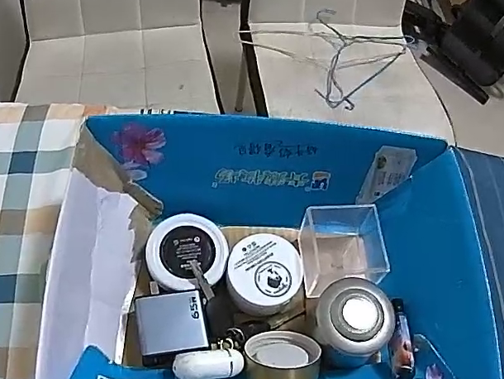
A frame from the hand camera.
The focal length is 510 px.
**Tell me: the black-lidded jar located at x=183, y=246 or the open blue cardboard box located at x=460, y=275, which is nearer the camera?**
the open blue cardboard box

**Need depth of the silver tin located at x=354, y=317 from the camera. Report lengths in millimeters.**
approximately 391 millimeters

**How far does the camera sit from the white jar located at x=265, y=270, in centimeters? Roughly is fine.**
approximately 43 centimeters

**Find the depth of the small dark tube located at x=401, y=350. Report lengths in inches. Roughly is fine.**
approximately 15 inches

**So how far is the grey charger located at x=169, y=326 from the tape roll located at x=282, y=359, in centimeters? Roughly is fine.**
approximately 9 centimeters

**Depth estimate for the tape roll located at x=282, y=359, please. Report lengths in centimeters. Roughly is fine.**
approximately 39 centimeters

